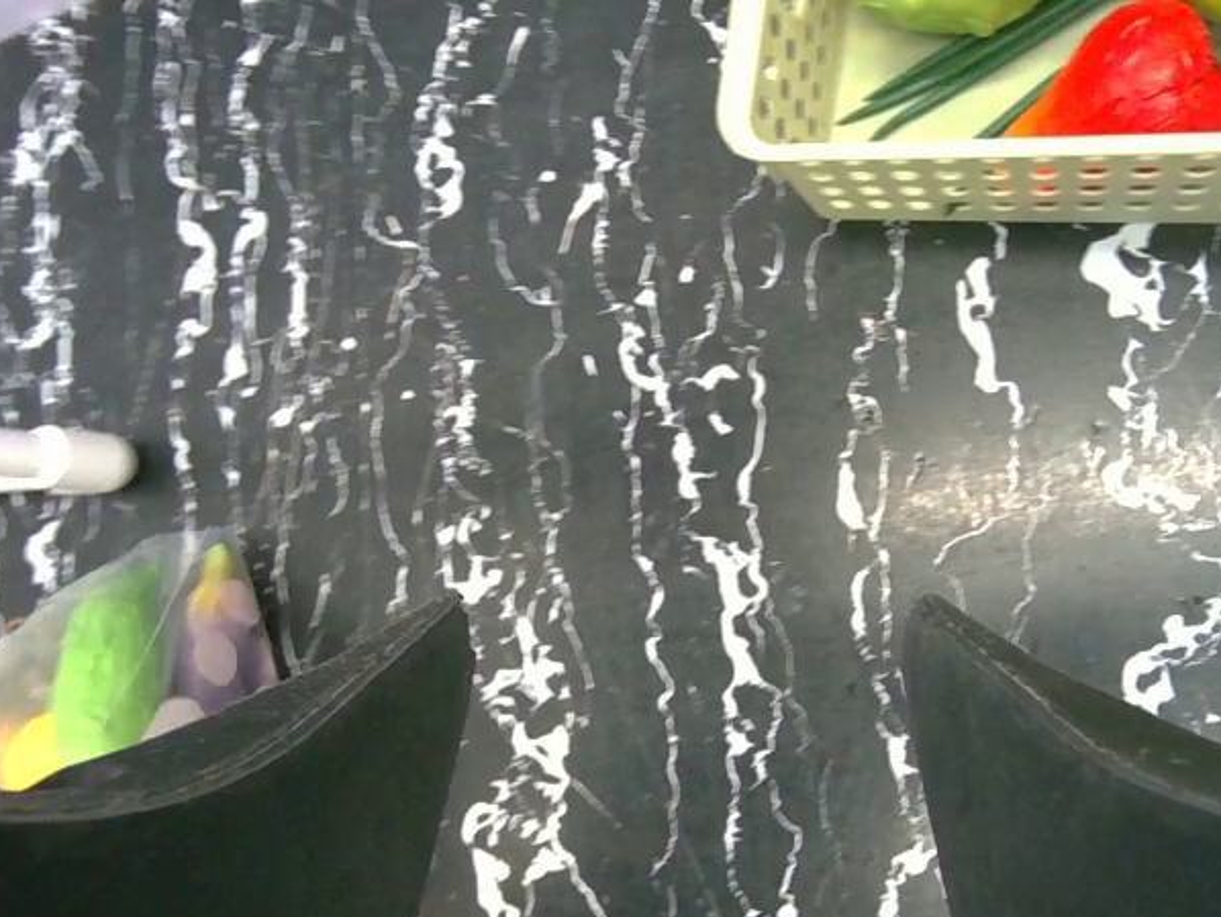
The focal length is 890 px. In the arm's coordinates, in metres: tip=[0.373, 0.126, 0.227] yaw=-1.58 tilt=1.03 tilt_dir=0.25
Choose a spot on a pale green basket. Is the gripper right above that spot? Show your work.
Pale green basket: at (811, 52)
Where the gripper would land: (900, 601)
Offset right in the picture ≈ -0.019 m
Offset up in the picture ≈ 0.208 m
Picture right, in the arm's axes = (cos(yaw), sin(yaw)) = (cos(-1.58), sin(-1.58)) = (-0.009, -1.000)
Picture up, in the arm's axes = (-sin(yaw), cos(yaw)) = (1.000, -0.009)
Move = offset right × picture right + offset up × picture up = -0.019 × (-0.009, -1.000) + 0.208 × (1.000, -0.009) = (0.208, 0.017) m
New position = tip + move = (0.373, 0.126) + (0.208, 0.017) = (0.581, 0.143) m
Distance to move = √(0.208² + 0.017²) = 0.209 m
Lined up (within 0.02 m)? 0.209 ≥ 0.02, so no
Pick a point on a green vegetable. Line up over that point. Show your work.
Green vegetable: at (107, 689)
Where the gripper would land: (900, 601)
Offset right in the picture ≈ -0.336 m
Offset up in the picture ≈ -0.037 m
Picture right, in the arm's axes = (cos(yaw), sin(yaw)) = (cos(-1.58), sin(-1.58)) = (-0.009, -1.000)
Picture up, in the arm's axes = (-sin(yaw), cos(yaw)) = (1.000, -0.009)
Move = offset right × picture right + offset up × picture up = -0.336 × (-0.009, -1.000) + (-0.037) × (1.000, -0.009) = (-0.034, 0.336) m
New position = tip + move = (0.373, 0.126) + (-0.034, 0.336) = (0.339, 0.462) m
Distance to move = √((-0.034)² + 0.336²) = 0.338 m
Already lined up (within 0.02 m)? 0.338 ≥ 0.02, so no
